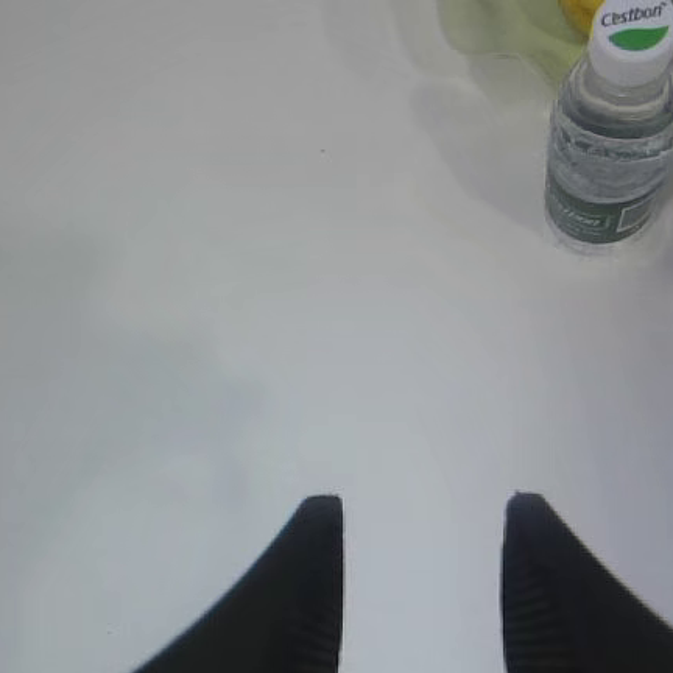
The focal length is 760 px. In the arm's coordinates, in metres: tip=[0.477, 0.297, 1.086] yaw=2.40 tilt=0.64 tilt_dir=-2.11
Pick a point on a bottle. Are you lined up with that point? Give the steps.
Bottle: pixel (616, 112)
Going straight down, the gripper lands at: (495, 552)
Gap right in the image: about 0.057 m
Gap up in the image: about 0.173 m
Image right, in the arm's axes = (cos(yaw), sin(yaw)) = (cos(2.40), sin(2.40)) = (-0.737, 0.675)
Image up, in the arm's axes = (-sin(yaw), cos(yaw)) = (-0.675, -0.737)
Move = gap right * image right + gap up * image up = 0.057 * (-0.737, 0.675) + 0.173 * (-0.675, -0.737) = (-0.159, -0.089) m
New position = tip + move = (0.477, 0.297) + (-0.159, -0.089) = (0.318, 0.208) m
Distance to move = sqrt((-0.159)^2 + (-0.089)^2) = 0.182 m
Lined up (within 0.02 m)? 0.182 >= 0.02, so no
